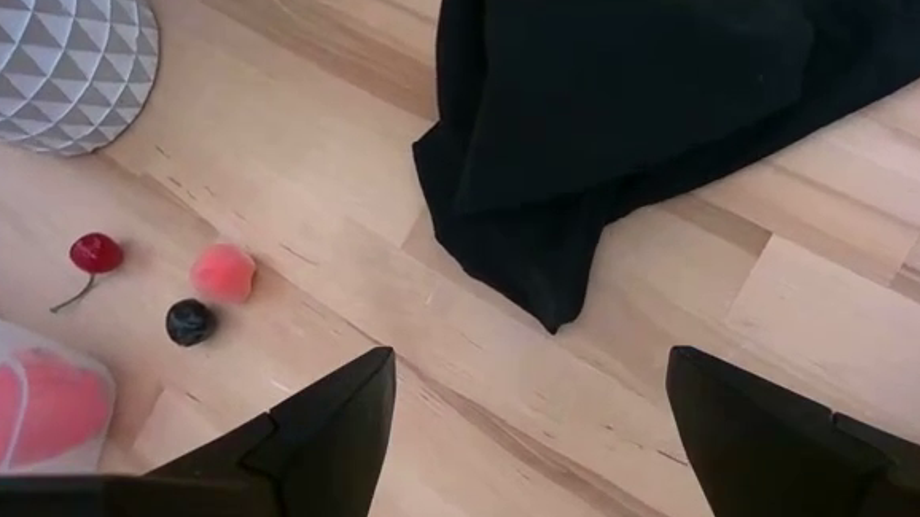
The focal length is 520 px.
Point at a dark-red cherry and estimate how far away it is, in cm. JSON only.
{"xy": [94, 250], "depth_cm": 29.6}
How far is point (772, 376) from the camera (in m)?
0.23
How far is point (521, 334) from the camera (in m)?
0.25
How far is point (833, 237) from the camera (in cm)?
22.4
